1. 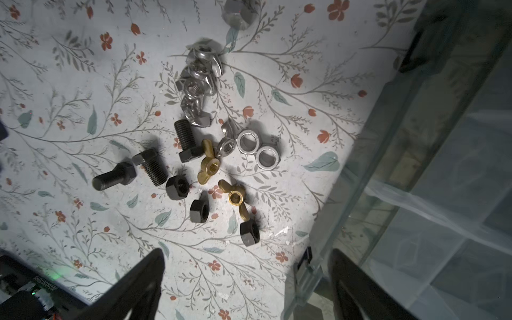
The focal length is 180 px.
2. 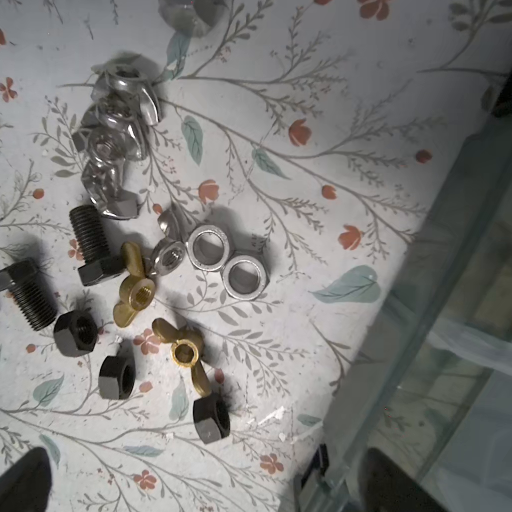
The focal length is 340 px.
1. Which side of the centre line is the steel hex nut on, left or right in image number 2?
left
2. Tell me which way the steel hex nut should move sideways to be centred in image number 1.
right
